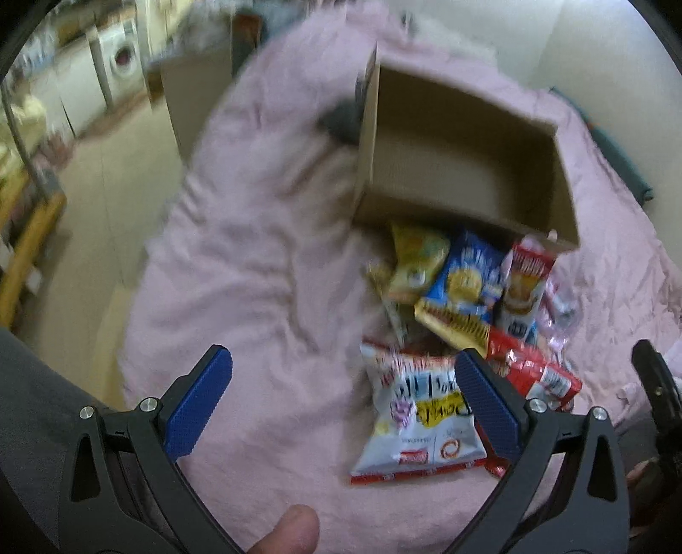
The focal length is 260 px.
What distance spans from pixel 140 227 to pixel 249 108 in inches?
30.98

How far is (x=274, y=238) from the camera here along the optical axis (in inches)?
9.86

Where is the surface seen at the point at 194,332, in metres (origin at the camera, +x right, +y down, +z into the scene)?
(-0.121, 0.047, 0.186)

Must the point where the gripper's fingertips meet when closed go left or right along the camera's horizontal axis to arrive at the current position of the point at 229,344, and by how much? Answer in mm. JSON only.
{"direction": "left", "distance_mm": 93}

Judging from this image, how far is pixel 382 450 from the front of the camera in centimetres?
14.4

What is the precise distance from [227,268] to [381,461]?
203 mm

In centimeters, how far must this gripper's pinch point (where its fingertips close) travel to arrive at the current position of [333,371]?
8.0

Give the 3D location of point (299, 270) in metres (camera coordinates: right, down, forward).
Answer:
(-0.039, -0.003, 0.236)

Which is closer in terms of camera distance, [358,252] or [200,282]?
[200,282]

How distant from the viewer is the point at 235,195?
0.281m

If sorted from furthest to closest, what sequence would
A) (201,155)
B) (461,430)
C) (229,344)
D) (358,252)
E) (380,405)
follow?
1. (201,155)
2. (358,252)
3. (229,344)
4. (380,405)
5. (461,430)

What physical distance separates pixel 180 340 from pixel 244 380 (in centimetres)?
6.1

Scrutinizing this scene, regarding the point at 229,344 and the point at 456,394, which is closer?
the point at 456,394

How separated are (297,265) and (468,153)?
31.0 cm

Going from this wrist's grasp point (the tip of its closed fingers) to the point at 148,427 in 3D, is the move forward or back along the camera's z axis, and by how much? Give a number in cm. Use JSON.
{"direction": "back", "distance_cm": 8.0}

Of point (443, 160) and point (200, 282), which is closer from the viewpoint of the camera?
point (200, 282)

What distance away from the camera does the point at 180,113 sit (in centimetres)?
66.1

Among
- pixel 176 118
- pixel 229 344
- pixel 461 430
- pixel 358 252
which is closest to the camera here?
pixel 461 430

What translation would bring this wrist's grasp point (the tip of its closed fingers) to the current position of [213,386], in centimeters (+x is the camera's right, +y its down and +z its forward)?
(-5.0, 0.9, -4.4)

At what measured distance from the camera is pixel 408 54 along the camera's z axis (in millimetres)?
728

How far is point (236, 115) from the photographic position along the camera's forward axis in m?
0.331

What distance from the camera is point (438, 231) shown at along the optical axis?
249 mm

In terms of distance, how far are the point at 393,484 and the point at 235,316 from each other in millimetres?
188

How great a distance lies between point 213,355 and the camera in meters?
0.093

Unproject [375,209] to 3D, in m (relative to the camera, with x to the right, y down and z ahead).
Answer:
(0.031, -0.060, 0.239)

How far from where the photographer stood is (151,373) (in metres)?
0.153

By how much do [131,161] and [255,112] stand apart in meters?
1.209
